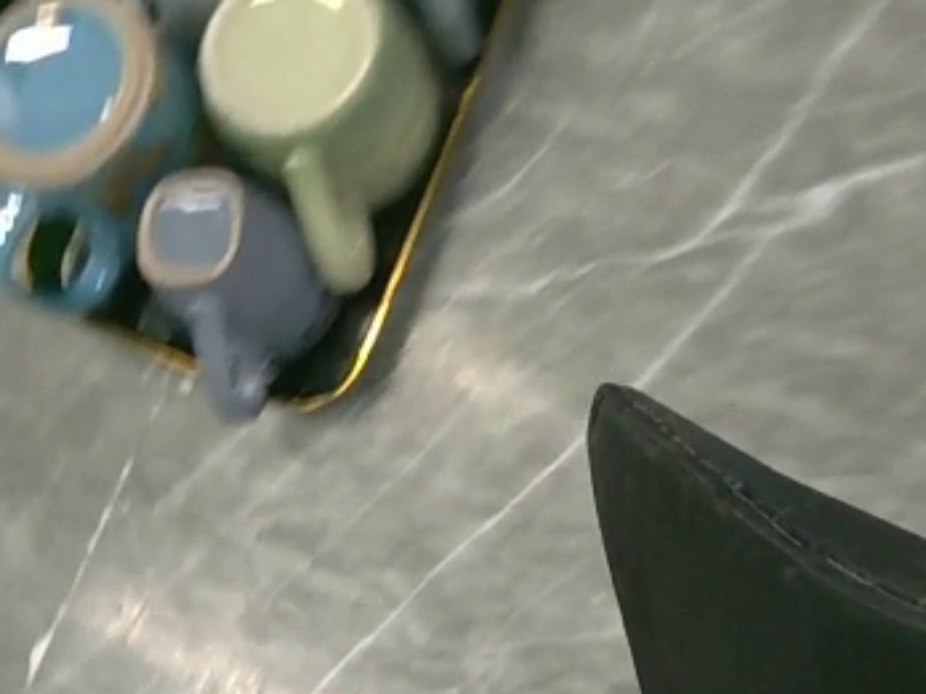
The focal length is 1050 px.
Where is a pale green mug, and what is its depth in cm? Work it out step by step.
Pixel: (317, 70)
Edges: (254, 166), (423, 45)
Span in the image = sqrt((423 - 254)^2 + (166 - 45)^2) = 208 px
Physical span: about 8.3 cm
Distance = focal length * physical span / span in the image = 1050 * 8.3 / 208 = 41.9 cm
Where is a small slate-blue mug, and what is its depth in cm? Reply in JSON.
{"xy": [222, 253], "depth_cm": 39.1}
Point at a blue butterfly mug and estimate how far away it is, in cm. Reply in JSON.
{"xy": [59, 97], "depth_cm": 39.9}
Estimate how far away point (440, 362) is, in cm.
45.1
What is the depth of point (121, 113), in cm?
39.2
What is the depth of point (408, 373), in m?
0.455
